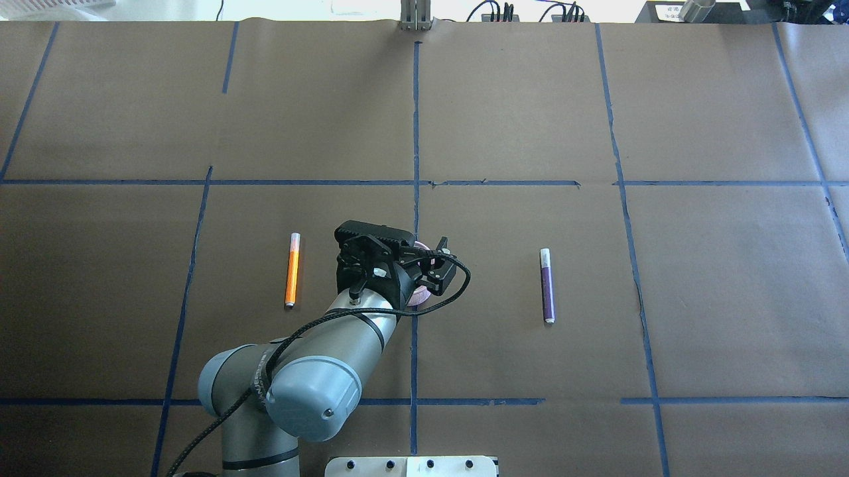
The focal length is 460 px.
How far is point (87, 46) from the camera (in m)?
1.012
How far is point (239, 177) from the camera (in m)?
0.897
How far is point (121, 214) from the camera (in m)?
0.864
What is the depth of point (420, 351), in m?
0.785
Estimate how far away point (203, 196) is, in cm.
88.6
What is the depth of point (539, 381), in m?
0.767
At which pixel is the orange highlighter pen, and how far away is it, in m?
(290, 295), 0.809 m
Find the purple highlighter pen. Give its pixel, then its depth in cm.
(545, 257), 84.1 cm
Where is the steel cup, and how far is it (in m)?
(692, 11), 1.069 m
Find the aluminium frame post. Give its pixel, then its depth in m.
(415, 14), 0.992 m
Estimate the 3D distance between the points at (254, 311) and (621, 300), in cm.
64.2
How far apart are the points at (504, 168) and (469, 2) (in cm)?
55.5
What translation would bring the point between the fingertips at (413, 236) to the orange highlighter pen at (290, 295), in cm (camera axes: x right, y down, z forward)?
-21.8, 10.3, 13.4
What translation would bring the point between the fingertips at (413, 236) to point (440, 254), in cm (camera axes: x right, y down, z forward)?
3.7, 2.4, -5.5
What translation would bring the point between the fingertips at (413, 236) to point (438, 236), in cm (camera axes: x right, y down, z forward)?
4.0, 0.0, 18.3
